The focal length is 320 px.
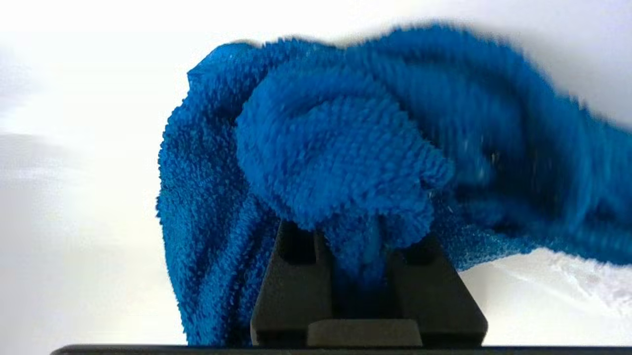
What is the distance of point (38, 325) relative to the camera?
0.659ft

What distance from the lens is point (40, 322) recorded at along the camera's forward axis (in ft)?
0.657

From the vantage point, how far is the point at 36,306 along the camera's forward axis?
0.198 metres

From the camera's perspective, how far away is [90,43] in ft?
0.524

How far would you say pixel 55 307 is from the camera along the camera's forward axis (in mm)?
198
